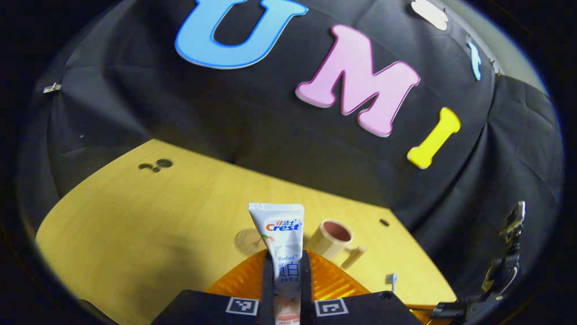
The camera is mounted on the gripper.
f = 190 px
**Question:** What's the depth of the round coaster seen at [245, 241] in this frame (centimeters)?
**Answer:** 34.7 centimeters

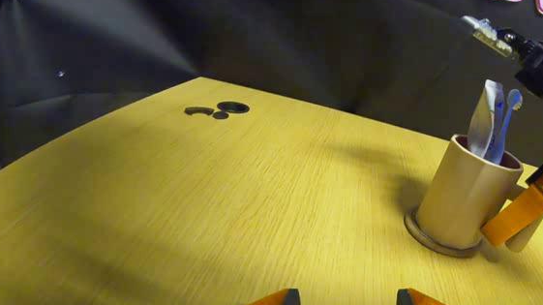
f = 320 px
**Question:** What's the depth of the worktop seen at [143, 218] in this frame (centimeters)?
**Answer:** 23.9 centimeters

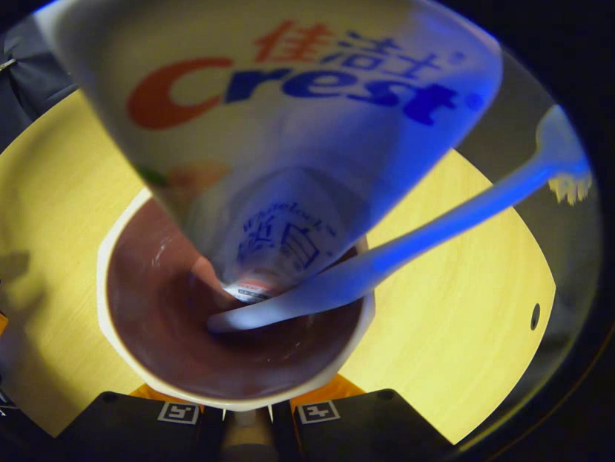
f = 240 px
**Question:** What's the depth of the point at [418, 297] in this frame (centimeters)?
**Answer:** 19.5 centimeters

